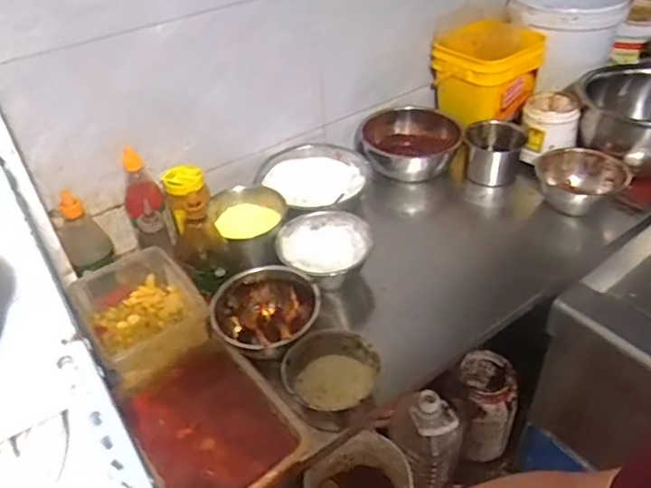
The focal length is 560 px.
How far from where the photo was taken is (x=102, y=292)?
0.943 meters

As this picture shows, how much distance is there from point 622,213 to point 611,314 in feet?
0.910

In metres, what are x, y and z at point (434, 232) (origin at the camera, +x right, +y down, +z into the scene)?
(0.235, -0.024, 1.209)

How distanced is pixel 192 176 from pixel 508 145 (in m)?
0.708

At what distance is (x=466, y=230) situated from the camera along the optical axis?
119.1cm

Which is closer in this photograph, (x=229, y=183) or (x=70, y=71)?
(x=70, y=71)

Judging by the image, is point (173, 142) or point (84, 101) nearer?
point (84, 101)

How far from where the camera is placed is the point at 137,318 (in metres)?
0.914

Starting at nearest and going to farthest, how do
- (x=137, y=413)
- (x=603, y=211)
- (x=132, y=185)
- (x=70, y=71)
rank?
(x=137, y=413) < (x=70, y=71) < (x=132, y=185) < (x=603, y=211)

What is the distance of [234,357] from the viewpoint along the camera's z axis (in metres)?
0.820

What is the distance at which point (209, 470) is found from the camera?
714 millimetres

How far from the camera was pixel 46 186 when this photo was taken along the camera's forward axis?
38.15 inches

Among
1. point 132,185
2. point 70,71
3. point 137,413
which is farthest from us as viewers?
point 132,185

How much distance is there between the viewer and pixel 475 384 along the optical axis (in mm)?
1485

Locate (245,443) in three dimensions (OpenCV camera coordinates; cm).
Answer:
(-11.4, 28.5, 79.9)

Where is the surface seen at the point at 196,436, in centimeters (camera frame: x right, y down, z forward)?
(-17.3, 26.0, 75.3)

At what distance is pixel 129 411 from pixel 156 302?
0.687 feet

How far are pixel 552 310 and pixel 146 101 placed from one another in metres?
0.851

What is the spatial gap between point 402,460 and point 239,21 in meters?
1.009

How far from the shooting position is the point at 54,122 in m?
0.942

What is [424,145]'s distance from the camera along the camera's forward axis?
1.338 metres

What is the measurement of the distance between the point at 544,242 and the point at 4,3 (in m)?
1.046

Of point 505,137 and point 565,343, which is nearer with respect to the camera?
point 565,343
